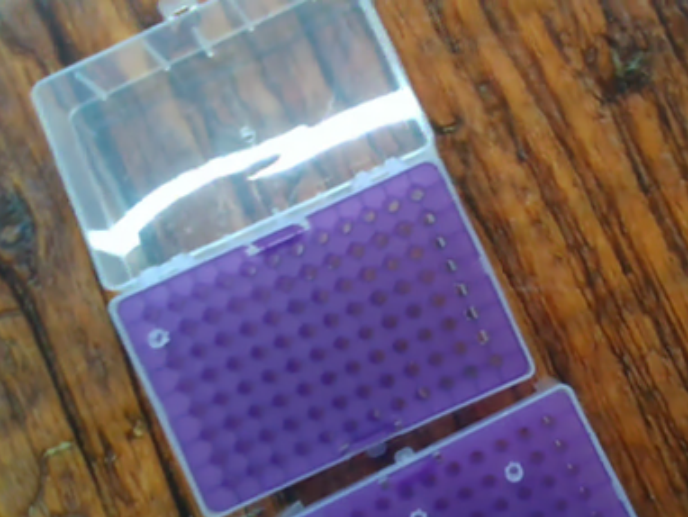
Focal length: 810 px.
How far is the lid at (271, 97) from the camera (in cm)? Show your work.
Physical size ≈ 13.6 cm
Edge pixels: (63, 179), (392, 51)
Size in pixels = sqrt((392 - 63)^2 + (179 - 51)^2) = 353 px
Distance from the camera = focal length * physical size / size in pixels = 810 * 13.6 / 353 = 31.2 cm
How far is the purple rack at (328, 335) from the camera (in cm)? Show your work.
Physical size ≈ 12.0 cm
Edge pixels: (159, 411), (486, 264)
Size in pixels = sqrt((486 - 159)^2 + (411 - 264)^2) = 359 px
Distance from the camera = focal length * physical size / size in pixels = 810 * 12.0 / 359 = 27.1 cm
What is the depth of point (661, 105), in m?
0.317
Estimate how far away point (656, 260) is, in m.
0.317
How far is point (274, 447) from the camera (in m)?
0.271
